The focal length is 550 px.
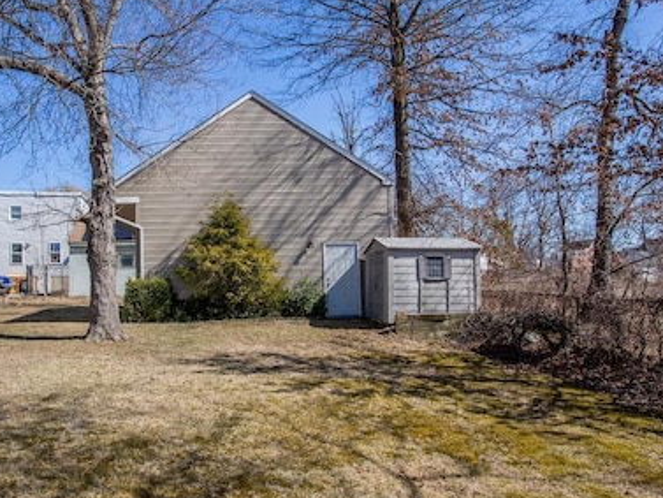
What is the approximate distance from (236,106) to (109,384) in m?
11.4

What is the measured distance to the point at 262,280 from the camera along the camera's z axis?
47.3ft

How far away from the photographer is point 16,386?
227 inches

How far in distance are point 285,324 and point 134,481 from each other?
385 inches

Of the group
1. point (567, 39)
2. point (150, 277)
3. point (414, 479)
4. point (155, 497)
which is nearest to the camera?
point (155, 497)

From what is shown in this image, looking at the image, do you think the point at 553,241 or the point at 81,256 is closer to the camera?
the point at 553,241

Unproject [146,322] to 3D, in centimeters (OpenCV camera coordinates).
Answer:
(-484, 193, 1381)

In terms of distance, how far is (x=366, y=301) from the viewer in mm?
15209

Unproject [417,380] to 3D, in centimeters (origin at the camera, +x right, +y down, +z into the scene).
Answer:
(108, 171, 730)

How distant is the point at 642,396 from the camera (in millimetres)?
6741

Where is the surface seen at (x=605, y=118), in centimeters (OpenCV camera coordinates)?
(371, -178, 832)

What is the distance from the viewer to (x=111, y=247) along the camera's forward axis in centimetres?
970

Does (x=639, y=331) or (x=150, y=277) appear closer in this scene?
(x=639, y=331)

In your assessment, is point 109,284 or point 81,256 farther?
point 81,256

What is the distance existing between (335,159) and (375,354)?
8.16 metres

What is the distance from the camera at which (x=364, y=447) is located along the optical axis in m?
4.47

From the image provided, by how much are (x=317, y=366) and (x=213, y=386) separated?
2.03 meters

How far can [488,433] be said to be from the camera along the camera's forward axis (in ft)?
16.7

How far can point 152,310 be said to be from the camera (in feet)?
46.5

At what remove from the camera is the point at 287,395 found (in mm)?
6061

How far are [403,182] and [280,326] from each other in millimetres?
6726

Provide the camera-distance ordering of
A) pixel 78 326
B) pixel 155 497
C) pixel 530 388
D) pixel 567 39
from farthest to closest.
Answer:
pixel 78 326
pixel 567 39
pixel 530 388
pixel 155 497

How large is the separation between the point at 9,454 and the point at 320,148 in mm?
13450
